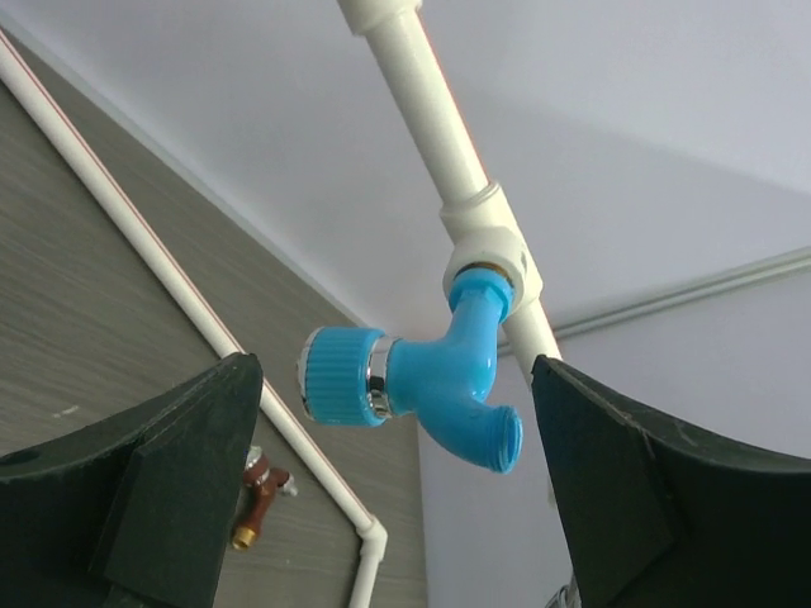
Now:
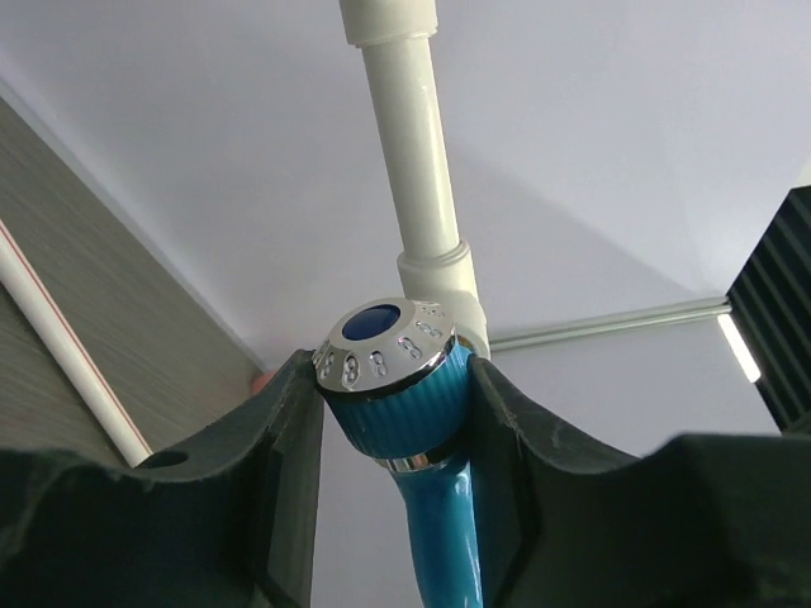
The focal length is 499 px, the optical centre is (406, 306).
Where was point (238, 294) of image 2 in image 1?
[361, 288]
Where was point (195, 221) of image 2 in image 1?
[313, 226]
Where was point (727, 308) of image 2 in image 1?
out of view
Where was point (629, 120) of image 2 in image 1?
[727, 34]
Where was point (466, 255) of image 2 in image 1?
[496, 192]
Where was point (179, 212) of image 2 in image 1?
[299, 221]
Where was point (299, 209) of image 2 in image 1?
[399, 200]
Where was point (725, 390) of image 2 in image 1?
out of view
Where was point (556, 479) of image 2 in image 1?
on the gripper
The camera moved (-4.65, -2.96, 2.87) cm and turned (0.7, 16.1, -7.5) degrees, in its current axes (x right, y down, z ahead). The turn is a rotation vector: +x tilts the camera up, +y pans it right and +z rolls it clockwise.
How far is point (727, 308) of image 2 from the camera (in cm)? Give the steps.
Match in image 1: out of view, so can't triangulate
Depth by eye: about 97.7 cm
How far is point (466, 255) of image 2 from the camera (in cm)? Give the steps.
Match in image 1: (496, 192)
Lens distortion: small
Without the rotation = (496, 192) rotated by (-0.7, -16.1, 7.5) degrees = (368, 203)
Disparity in x = 368 - 466 = -98 px
Pixels from centre = 368 - 406 = -38 px
Depth = (focal length * move right - pixels from centre * move ahead) / disparity = (499 * (-4.65) - (-38) * 2.87) / (-98) = (-2320.35 - (-109.06)) / (-98) = -2211.29 / (-98) = 22.6 cm
